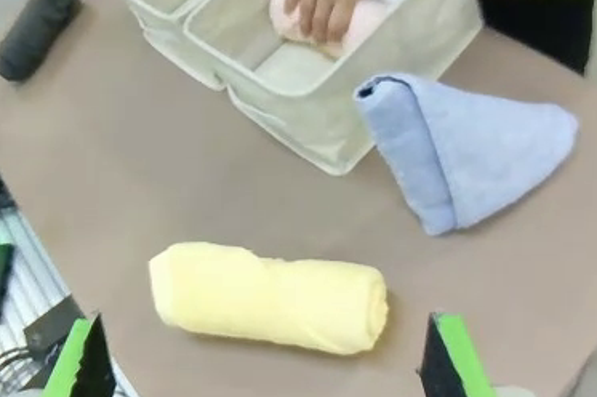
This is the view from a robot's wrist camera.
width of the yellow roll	7.7 cm
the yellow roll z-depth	54.1 cm
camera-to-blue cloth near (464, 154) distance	48.2 cm
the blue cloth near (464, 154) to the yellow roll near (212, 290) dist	26.4 cm
